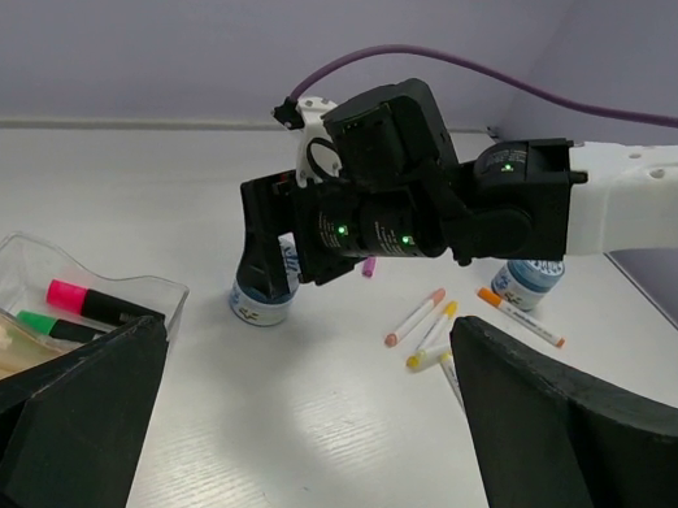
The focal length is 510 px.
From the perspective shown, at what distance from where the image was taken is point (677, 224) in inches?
11.75

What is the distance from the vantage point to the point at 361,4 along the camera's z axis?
753 mm

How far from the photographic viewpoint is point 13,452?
0.076 m

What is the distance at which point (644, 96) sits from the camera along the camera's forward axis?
0.838 m

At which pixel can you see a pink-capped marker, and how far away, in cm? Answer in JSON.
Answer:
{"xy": [90, 299], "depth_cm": 45.0}

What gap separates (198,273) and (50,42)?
342 mm

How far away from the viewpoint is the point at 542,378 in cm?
9.3

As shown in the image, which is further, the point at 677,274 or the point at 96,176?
the point at 677,274

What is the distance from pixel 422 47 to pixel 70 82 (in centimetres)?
54.0

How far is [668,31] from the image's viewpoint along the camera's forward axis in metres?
0.798

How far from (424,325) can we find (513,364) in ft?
1.650

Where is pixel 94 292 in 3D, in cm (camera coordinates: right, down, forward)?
(-22.3, 3.6, 45.5)

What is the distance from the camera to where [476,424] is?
0.416 ft

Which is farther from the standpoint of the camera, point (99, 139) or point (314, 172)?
point (99, 139)

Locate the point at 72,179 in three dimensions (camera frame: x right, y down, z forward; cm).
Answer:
(-30.9, -8.5, 57.9)

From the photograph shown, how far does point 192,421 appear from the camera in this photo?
16.87 inches

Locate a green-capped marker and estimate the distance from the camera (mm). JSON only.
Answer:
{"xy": [51, 329], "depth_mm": 425}

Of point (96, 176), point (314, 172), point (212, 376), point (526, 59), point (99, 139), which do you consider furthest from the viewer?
point (526, 59)

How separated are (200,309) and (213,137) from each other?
12.16 inches
